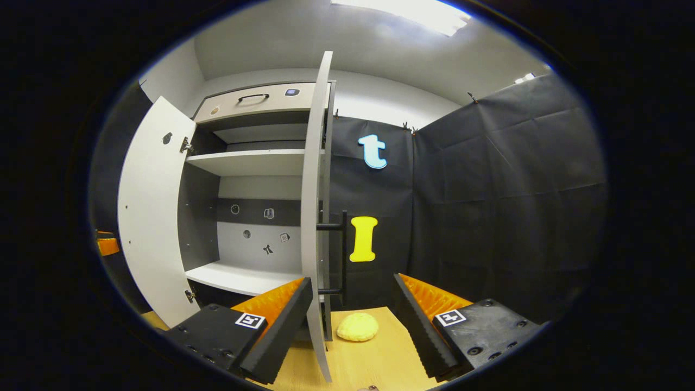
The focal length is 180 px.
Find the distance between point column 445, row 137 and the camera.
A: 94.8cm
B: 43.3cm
A: 94.8cm

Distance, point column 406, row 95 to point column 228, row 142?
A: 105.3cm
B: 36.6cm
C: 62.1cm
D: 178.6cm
D: 178.6cm

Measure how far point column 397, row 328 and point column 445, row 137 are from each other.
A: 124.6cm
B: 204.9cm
A: 124.6cm

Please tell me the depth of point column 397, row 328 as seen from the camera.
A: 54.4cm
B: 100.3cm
A: 54.4cm

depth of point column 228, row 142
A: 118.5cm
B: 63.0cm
B: 63.0cm

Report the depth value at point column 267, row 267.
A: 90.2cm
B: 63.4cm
B: 63.4cm

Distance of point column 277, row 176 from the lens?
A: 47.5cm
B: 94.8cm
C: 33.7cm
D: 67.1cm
D: 67.1cm

